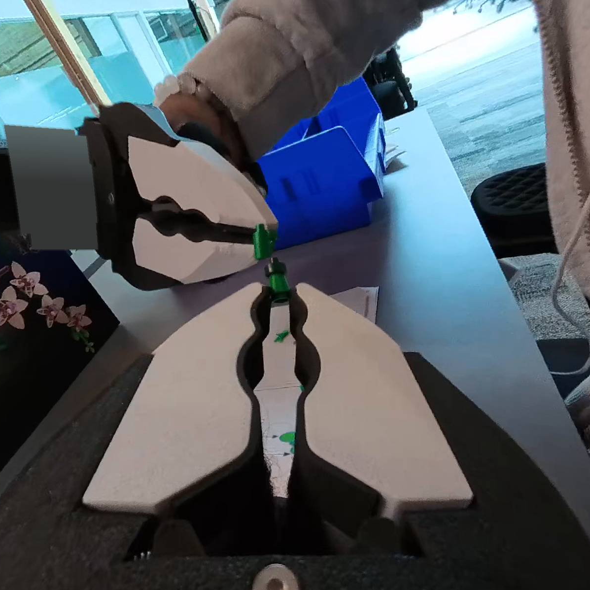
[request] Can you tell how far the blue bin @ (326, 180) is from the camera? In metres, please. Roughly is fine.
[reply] 0.37m
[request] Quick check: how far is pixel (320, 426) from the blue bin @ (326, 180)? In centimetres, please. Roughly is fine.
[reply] 32cm
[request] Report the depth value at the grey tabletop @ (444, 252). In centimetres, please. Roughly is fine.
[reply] 31cm
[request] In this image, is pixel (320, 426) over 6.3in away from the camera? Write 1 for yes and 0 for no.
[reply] 0
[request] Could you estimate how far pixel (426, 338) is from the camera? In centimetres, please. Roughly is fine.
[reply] 24cm
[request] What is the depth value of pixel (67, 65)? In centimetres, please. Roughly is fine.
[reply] 400cm
